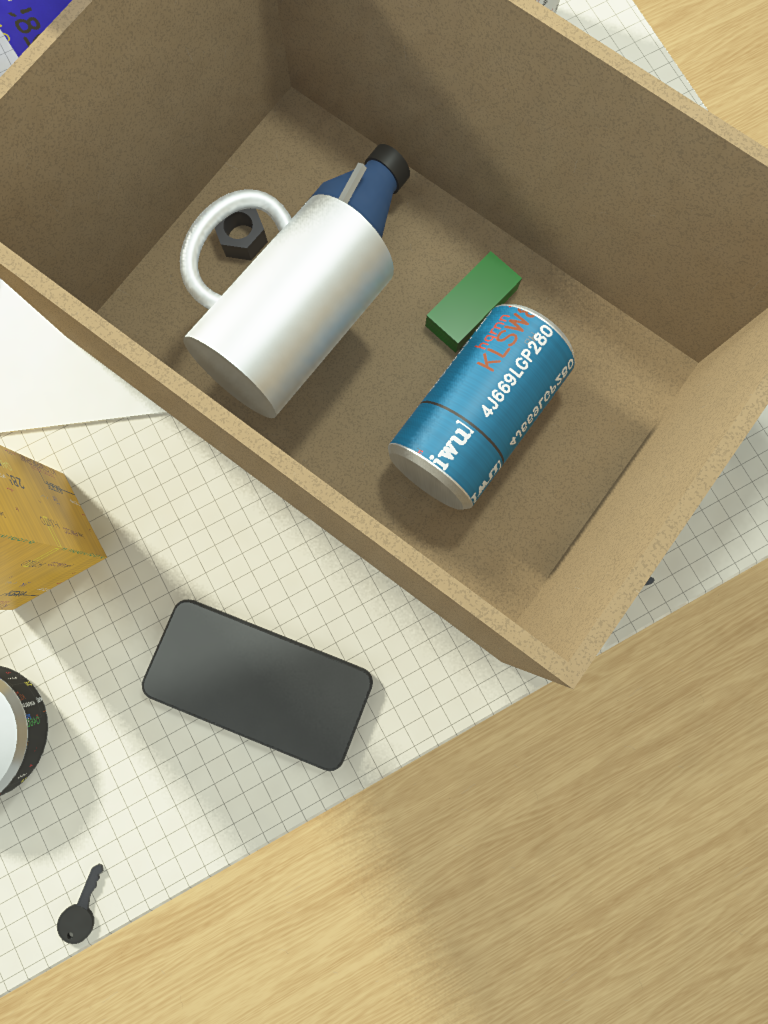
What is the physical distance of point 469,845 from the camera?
3.306ft

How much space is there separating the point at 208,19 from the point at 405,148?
0.490 ft

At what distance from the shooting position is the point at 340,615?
45.6 centimetres

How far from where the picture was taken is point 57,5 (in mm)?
356

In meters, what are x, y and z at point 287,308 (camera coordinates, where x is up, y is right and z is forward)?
(0.109, -0.052, 0.363)

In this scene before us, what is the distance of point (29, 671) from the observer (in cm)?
44.9

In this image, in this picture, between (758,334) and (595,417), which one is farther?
(595,417)

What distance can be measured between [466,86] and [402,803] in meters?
0.925

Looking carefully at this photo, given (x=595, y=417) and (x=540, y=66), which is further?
(x=595, y=417)

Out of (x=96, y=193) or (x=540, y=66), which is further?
(x=96, y=193)

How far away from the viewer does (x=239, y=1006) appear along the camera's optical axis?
973mm

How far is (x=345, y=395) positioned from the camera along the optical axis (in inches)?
18.65

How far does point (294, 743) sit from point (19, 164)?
14.36 inches

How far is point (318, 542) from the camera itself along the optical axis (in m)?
0.463

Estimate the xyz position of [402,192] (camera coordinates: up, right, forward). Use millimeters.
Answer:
(235, 14, 498)

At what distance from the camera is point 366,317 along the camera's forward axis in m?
0.483

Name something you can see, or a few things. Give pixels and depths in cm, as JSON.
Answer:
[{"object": "can", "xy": [483, 405], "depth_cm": 40.5}, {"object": "nut", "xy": [246, 243], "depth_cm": 47.2}]

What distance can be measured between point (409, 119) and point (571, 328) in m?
0.179
